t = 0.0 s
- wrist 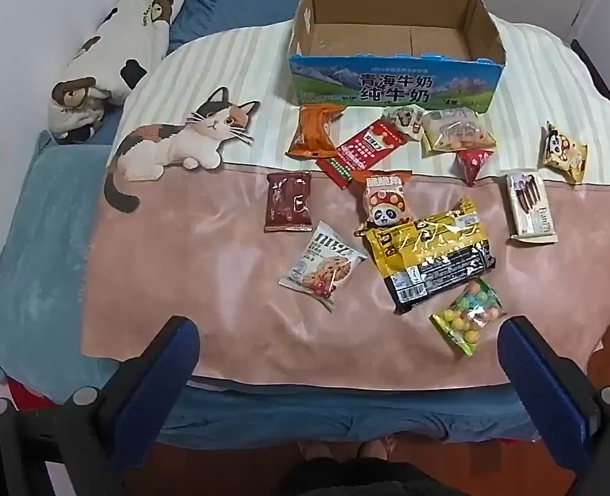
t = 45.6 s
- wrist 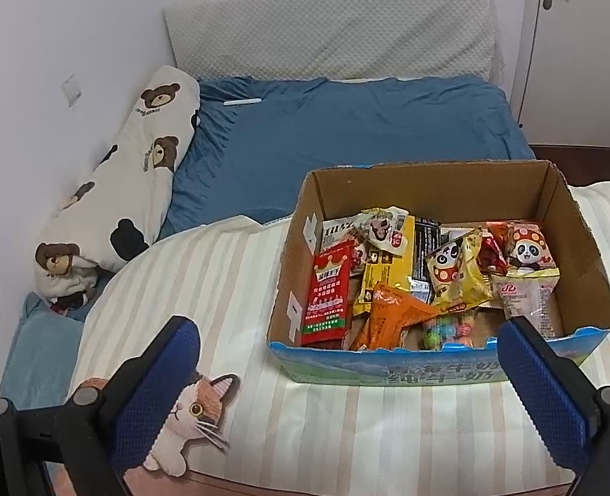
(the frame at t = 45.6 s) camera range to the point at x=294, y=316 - 0.377 meters.
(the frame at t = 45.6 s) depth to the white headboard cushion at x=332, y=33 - 1.336 meters.
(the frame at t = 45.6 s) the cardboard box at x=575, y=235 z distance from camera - 0.330 meters.
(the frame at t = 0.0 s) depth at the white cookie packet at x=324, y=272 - 0.474 meters.
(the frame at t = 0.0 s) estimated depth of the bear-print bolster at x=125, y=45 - 0.979 meters.
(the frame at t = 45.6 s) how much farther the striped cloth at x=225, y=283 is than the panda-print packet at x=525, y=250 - 0.096 meters.
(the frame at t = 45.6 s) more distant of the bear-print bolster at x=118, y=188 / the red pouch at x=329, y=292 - The bear-print bolster.
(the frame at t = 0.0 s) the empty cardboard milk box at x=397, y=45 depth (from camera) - 0.605 meters.
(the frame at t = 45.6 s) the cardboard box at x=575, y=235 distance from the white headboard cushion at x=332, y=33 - 1.360 meters.
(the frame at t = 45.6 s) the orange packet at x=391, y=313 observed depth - 0.357 meters.
